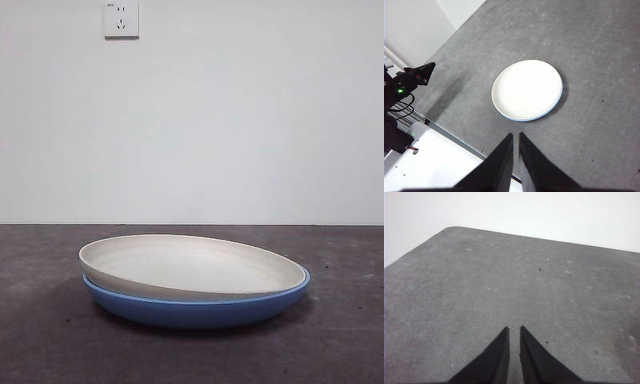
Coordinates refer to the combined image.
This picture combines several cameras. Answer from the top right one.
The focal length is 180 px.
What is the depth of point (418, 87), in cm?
74.5
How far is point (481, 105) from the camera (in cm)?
57.1
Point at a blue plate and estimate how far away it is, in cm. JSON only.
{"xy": [551, 107], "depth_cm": 44.9}
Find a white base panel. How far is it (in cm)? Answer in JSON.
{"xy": [428, 160], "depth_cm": 51.4}
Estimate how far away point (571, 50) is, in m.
0.570
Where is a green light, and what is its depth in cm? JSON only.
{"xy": [400, 90], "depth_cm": 49.1}
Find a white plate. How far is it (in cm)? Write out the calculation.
Position in the image: (526, 89)
Endpoints: (502, 114), (551, 65)
Size in the image = √((551 − 502)² + (114 − 65)²) = 69 px
True size ≈ 19.9 cm
Distance from the camera = focal length × true size ÷ size in the image = 180 × 19.9 ÷ 69 = 51.9 cm
